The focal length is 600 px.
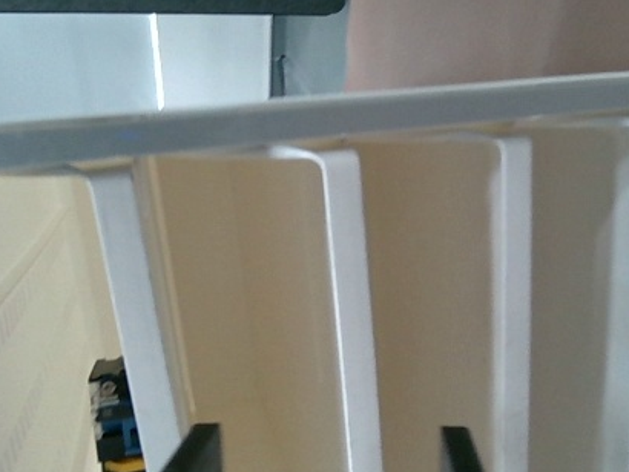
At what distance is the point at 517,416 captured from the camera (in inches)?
8.83

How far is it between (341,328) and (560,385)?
171 mm

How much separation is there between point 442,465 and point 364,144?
0.12 metres

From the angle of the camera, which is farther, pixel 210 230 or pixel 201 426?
pixel 210 230

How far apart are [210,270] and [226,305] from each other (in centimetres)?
3.6

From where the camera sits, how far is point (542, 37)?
0.33 meters

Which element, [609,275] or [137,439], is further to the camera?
[609,275]

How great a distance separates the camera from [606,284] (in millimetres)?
263

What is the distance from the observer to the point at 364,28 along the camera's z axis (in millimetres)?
596

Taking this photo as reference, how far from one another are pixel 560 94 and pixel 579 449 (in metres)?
0.19

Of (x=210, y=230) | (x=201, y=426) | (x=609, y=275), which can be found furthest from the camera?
(x=210, y=230)

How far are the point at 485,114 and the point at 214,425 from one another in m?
0.13

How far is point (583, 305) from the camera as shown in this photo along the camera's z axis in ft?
0.92

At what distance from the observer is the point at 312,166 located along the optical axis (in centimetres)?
19.3

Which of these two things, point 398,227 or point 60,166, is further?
point 398,227

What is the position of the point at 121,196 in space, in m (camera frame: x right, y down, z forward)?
(-0.054, -0.011, 0.175)

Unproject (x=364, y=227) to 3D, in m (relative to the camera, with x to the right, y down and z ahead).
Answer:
(0.016, -0.003, 0.187)

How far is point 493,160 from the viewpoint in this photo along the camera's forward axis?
0.21 meters

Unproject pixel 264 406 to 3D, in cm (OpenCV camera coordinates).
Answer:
(-4.3, 14.9, 52.1)

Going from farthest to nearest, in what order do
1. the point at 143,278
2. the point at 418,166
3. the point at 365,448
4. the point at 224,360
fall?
the point at 224,360 > the point at 418,166 > the point at 365,448 > the point at 143,278

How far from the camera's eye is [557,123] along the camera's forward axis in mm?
219

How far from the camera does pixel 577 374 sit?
290 millimetres

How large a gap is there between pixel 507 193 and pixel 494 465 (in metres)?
0.11
